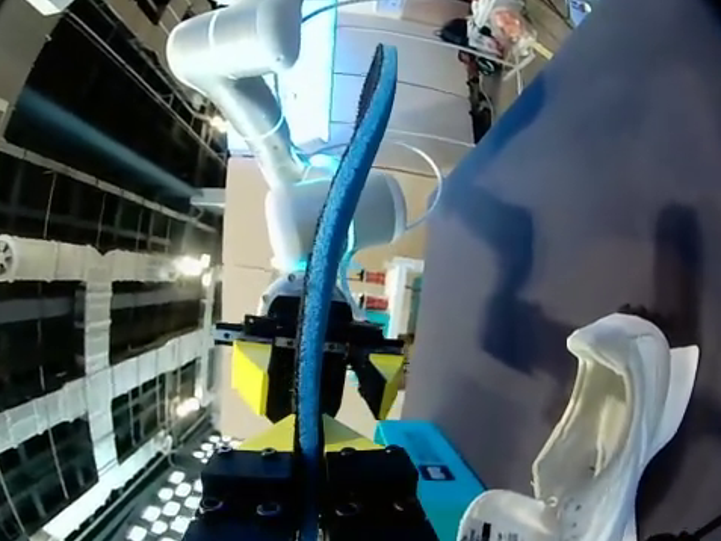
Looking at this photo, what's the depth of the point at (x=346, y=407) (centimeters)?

The depth is 241.0 cm.

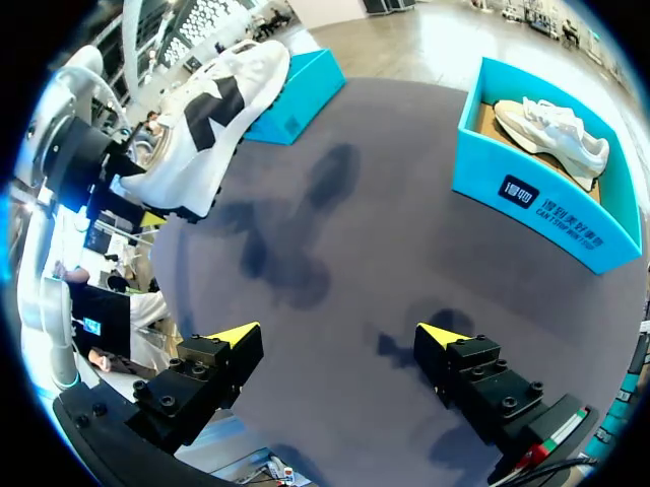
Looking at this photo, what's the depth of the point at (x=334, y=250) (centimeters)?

The depth is 37.3 cm.

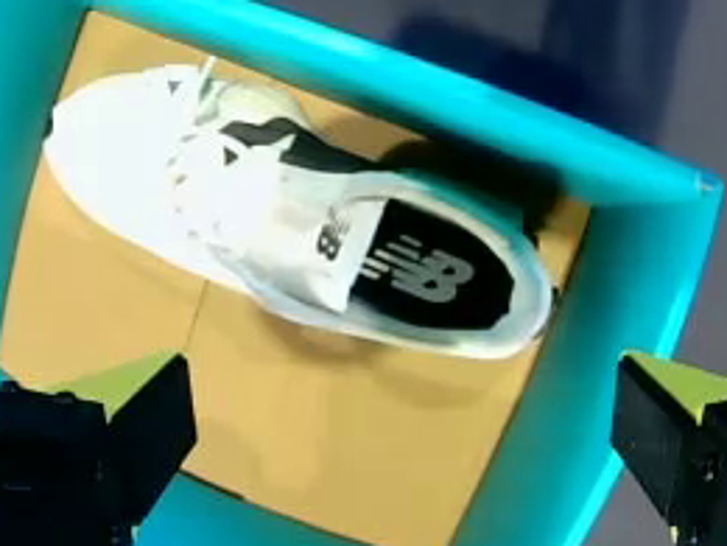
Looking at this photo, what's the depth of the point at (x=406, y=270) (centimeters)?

The depth is 31.1 cm.

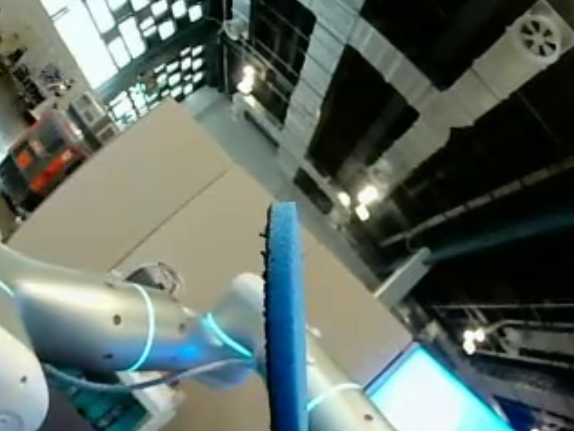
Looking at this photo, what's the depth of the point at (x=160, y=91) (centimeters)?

The depth is 943.5 cm.

